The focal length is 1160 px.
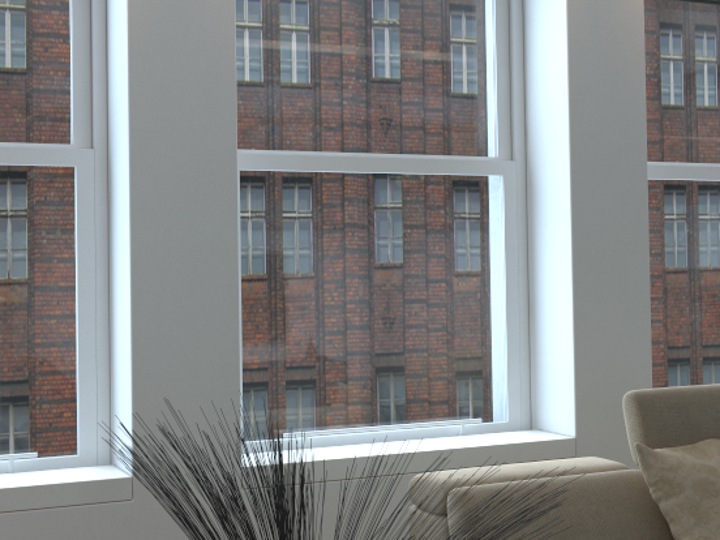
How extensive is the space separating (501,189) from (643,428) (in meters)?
1.41

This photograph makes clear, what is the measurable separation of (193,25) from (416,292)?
4.86 ft

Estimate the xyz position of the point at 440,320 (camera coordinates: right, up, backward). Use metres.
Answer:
(0.34, -0.21, -4.91)

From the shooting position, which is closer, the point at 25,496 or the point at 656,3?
the point at 25,496

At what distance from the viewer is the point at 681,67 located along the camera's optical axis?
5503 mm

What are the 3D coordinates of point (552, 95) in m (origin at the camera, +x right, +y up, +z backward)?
(0.81, 0.74, -4.89)

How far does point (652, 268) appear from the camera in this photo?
5.37 m

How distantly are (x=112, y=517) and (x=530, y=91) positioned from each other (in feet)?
8.24

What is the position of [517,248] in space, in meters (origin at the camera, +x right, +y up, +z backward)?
(0.69, 0.09, -5.06)

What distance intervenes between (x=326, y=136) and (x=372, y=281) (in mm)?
624

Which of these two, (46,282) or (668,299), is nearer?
(46,282)

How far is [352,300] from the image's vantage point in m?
4.73

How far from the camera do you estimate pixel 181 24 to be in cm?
409

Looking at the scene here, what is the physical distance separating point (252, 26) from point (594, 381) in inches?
79.4

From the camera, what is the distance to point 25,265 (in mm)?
4186

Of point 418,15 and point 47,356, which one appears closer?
point 47,356

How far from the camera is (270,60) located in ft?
15.2

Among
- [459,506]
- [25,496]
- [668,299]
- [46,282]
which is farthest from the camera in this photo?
[668,299]

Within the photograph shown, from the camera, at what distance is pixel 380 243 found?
4787 mm

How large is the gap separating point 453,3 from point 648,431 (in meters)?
2.06

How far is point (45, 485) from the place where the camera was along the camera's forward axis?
388 cm

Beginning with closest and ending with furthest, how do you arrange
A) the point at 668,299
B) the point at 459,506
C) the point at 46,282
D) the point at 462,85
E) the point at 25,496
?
the point at 459,506
the point at 25,496
the point at 46,282
the point at 462,85
the point at 668,299

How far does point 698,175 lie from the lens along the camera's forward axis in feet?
18.0
